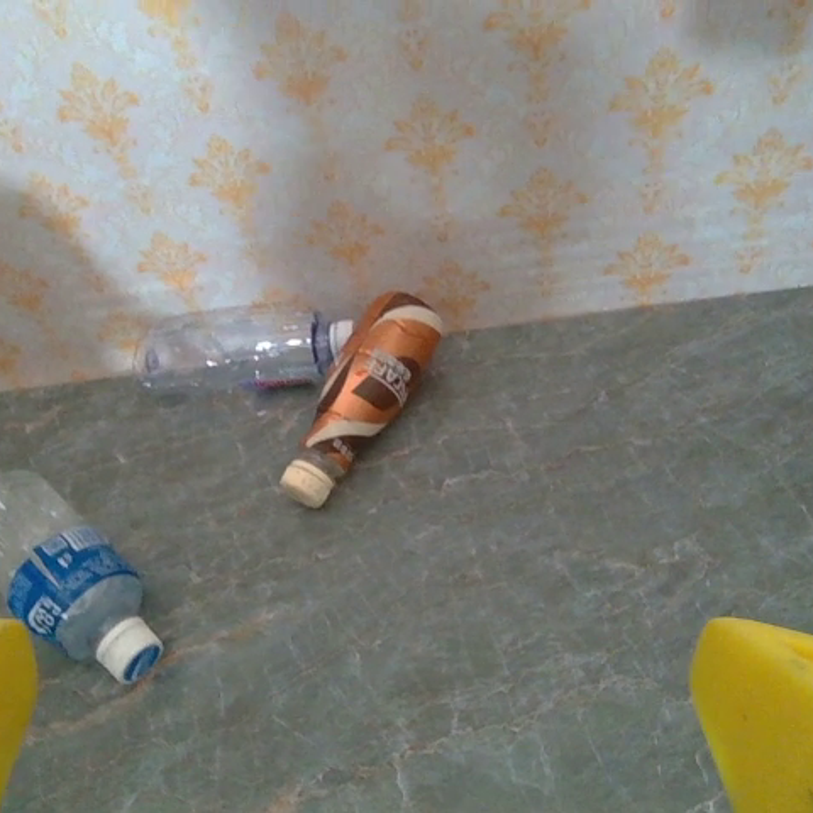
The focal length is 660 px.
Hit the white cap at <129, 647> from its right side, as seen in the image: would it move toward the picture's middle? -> no
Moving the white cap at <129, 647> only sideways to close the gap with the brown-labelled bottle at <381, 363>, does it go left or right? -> right
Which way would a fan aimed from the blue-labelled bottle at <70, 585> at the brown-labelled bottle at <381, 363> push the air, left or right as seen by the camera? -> right
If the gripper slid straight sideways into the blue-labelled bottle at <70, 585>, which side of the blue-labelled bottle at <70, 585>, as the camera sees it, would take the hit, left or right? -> right
